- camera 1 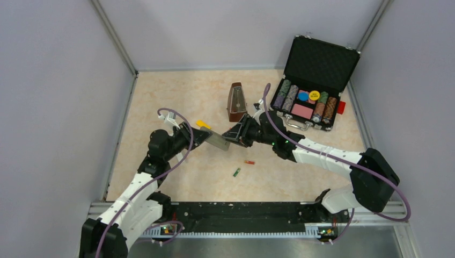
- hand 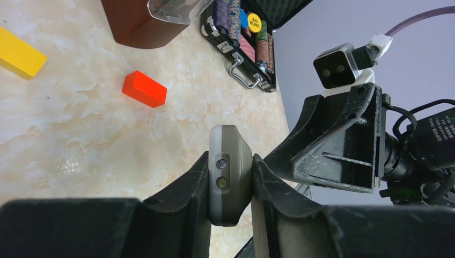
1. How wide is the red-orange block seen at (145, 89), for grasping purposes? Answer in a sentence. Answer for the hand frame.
The red-orange block seen at (145, 89) is roughly 1.4 inches across.
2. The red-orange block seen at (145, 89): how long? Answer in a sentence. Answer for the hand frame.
Taking its longest dimension, the red-orange block seen at (145, 89) measures about 2.2 inches.
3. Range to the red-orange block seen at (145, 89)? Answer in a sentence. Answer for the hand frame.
The depth of the red-orange block seen at (145, 89) is 11.6 inches.
